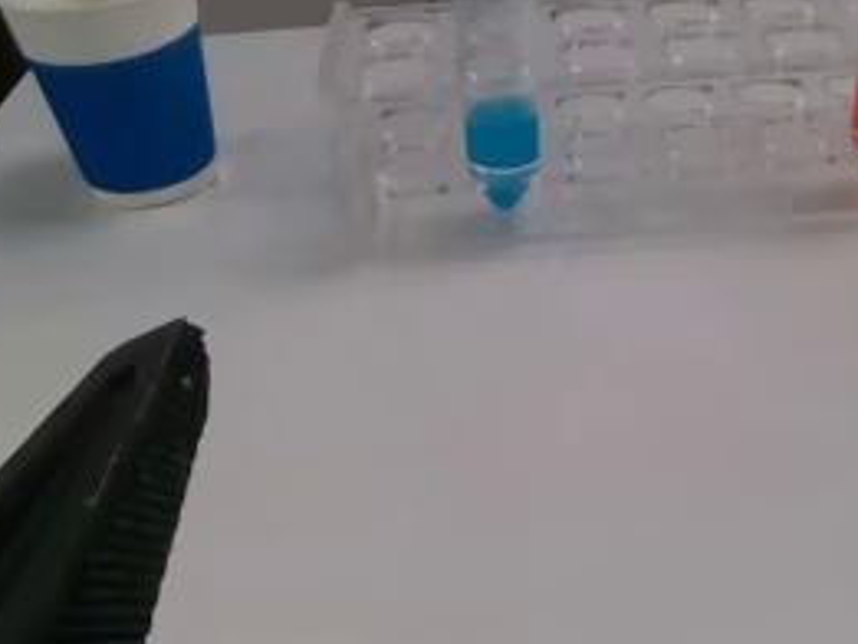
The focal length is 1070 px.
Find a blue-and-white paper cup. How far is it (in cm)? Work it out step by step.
Pixel: (103, 8)
Opposite edges: (42, 84), (202, 64)
Apparent span = √((202 - 42)² + (84 - 64)²) = 161 px
True span ≈ 6.2 cm
Depth = focal length × true span / apparent span = 1070 × 6.2 / 161 = 41.2 cm
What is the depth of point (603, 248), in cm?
41.2
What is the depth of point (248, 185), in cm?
46.8
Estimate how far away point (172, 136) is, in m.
0.44
